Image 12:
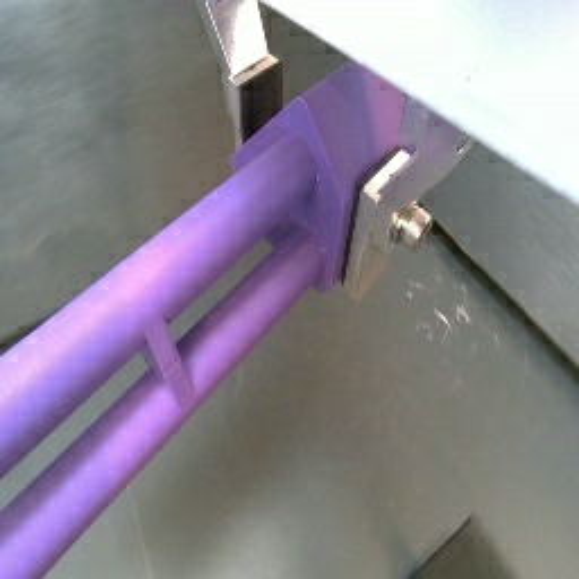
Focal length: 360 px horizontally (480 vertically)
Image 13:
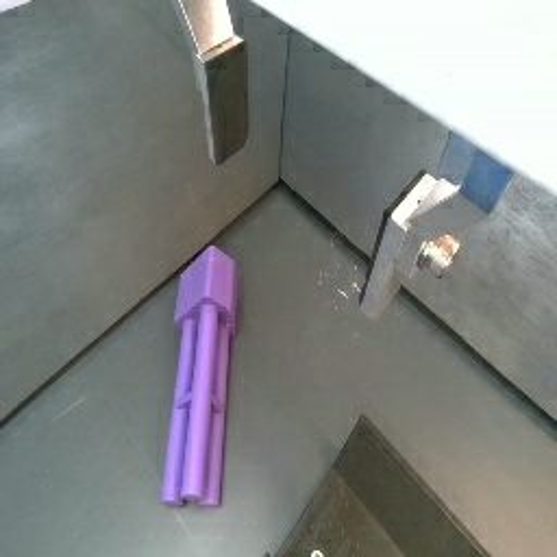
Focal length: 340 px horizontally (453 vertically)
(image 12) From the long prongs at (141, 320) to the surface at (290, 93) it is 23.4 centimeters.
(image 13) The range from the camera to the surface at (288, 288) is 34.7 centimeters.
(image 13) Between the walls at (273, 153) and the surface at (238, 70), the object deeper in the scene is the walls at (273, 153).
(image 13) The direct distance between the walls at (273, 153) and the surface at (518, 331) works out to 28.0 centimeters.
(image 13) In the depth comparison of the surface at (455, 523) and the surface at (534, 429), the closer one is the surface at (455, 523).
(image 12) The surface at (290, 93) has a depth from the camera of 28.3 centimeters.
